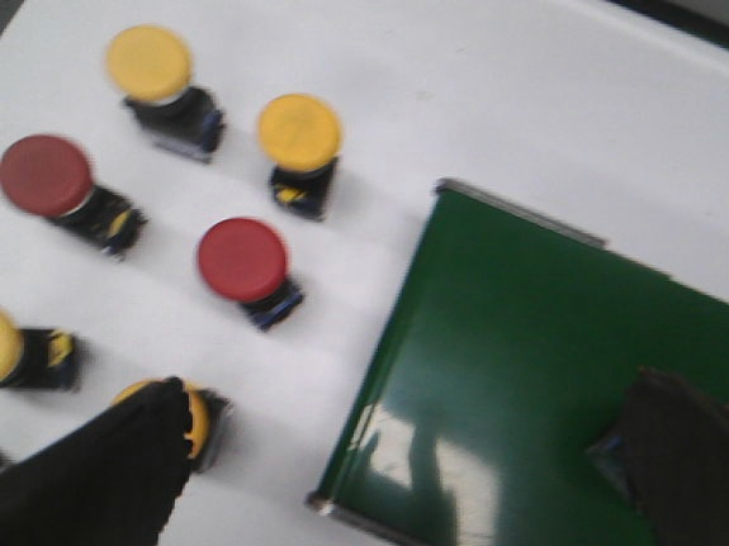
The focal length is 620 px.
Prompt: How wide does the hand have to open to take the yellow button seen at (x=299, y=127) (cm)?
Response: 3.6 cm

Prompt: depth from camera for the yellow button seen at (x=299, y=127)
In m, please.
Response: 0.276 m

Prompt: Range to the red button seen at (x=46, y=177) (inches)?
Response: 10.3 in

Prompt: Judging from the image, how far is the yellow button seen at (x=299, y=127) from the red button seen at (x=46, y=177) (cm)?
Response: 10.7 cm

